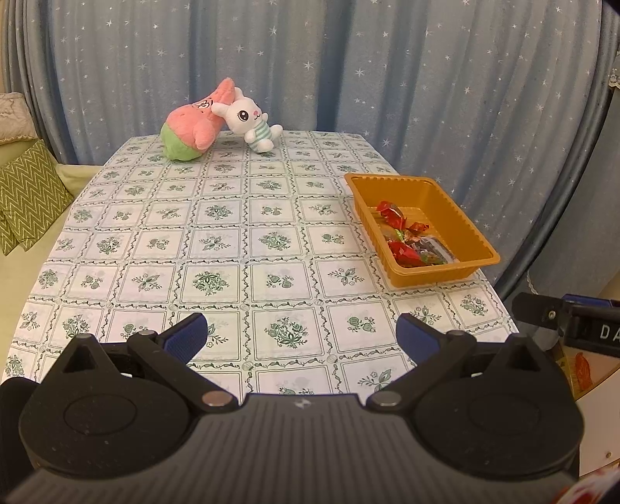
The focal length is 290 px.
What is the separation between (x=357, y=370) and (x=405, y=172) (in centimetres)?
94.6

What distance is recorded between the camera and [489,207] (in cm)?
116.7

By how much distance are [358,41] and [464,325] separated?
900 millimetres

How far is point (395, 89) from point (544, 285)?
107.2cm

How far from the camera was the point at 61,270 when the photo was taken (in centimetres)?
37.9

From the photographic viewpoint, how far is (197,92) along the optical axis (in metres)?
0.974

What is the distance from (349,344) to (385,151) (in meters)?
0.910

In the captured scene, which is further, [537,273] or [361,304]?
[537,273]

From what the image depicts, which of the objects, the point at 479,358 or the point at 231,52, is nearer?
the point at 479,358

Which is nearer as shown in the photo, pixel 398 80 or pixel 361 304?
pixel 361 304

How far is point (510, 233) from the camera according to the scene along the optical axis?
114.5 centimetres

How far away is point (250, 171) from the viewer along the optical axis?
0.669 meters

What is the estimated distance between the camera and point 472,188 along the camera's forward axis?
3.733 ft

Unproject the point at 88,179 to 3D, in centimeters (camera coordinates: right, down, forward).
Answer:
(-97.8, -30.2, 103.6)

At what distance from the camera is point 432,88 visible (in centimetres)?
84.6

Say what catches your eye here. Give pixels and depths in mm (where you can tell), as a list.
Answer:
- orange plastic tray (461,217): 500 mm
- white bunny plush (248,120): 685 mm
- floral tablecloth (233,240): 487 mm
- dark clear packet (436,248)
- green cushion (27,190)

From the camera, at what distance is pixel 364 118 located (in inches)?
37.83

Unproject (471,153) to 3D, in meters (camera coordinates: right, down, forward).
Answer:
(0.647, -0.350, 0.933)
